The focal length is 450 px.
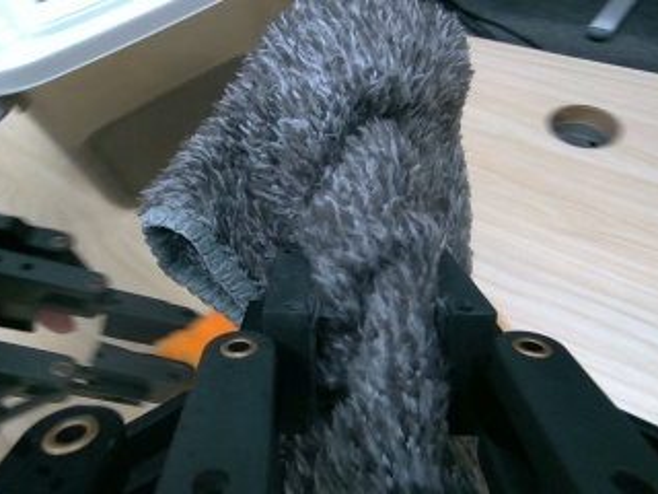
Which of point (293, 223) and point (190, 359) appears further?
point (190, 359)

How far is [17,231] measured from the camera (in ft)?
0.549

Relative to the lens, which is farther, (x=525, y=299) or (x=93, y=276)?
(x=525, y=299)

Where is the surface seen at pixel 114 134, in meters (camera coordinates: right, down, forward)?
(-0.139, -0.072, 0.286)

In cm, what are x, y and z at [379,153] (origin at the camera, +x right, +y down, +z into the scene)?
(0.9, -1.8, 8.4)

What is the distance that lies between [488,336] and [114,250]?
0.304 metres

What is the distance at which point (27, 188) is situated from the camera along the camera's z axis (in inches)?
14.54

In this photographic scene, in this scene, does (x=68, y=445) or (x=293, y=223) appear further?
(x=293, y=223)

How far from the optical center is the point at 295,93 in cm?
8.9

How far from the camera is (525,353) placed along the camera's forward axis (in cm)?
6.7

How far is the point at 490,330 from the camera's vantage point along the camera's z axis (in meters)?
0.072

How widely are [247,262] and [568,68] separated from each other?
0.392m

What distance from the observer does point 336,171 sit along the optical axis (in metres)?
0.084

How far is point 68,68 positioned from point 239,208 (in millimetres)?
202

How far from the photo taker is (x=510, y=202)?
301 mm

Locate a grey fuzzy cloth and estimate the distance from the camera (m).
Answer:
(350, 175), 0.083 m

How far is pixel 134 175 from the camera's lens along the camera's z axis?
1.038 feet

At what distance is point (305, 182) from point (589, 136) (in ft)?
1.086
